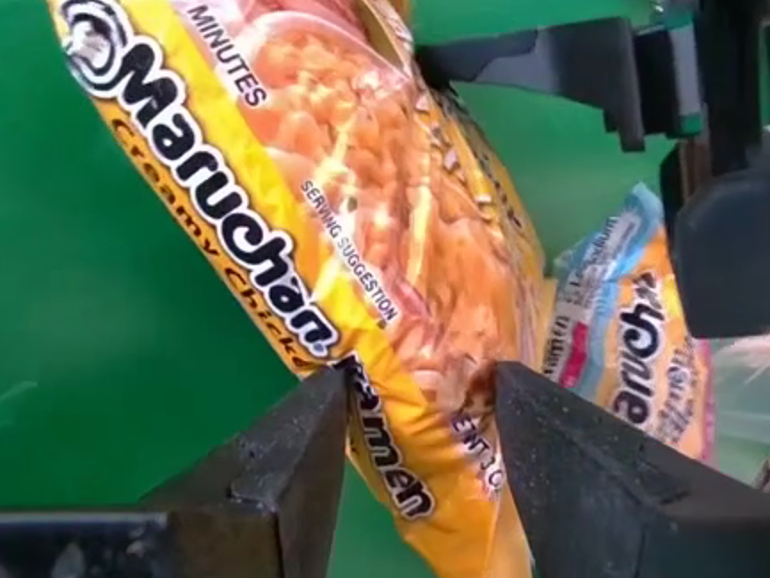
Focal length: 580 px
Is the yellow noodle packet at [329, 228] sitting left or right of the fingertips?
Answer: left
